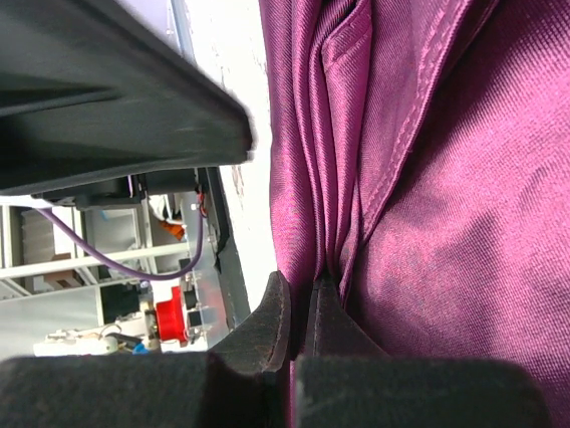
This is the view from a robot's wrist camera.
- the cloth seen at (458, 157) lateral position vs fingertips: Right: 3.5 centimeters.
